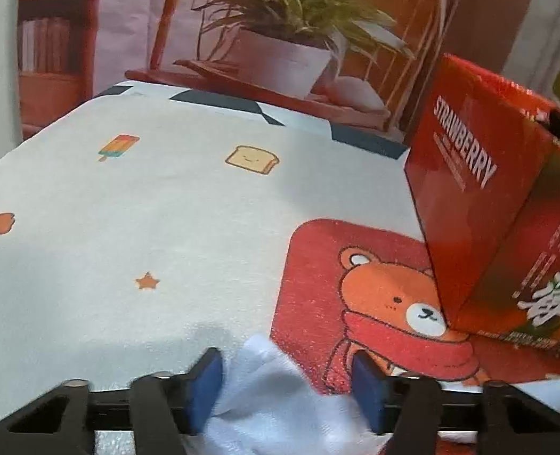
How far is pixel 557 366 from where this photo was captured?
0.657 ft

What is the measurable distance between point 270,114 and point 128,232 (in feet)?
0.857

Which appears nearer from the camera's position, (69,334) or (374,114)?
(69,334)

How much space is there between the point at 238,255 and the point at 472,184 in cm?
14.6

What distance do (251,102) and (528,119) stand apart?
358mm

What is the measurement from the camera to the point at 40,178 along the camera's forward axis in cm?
25.1

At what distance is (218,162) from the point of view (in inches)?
12.45

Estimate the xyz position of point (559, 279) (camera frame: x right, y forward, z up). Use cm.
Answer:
(15.2, 17.8, -2.5)

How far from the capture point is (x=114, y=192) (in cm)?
25.6

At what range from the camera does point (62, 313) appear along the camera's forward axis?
0.169 meters

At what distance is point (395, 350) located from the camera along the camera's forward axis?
193 mm

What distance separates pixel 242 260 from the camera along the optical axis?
0.226m

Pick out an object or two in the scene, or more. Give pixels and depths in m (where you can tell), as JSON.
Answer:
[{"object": "red strawberry box", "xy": [559, 245], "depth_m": 0.167}, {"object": "long white cloth", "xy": [287, 410]}, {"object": "tablecloth", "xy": [106, 250], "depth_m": 0.210}]

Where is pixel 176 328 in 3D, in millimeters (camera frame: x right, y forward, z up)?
(-49, 178, -47)

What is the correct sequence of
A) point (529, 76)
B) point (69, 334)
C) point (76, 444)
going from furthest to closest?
point (529, 76)
point (69, 334)
point (76, 444)

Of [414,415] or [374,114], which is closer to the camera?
[414,415]

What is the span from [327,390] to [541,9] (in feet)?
1.938

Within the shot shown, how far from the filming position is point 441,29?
0.481 metres
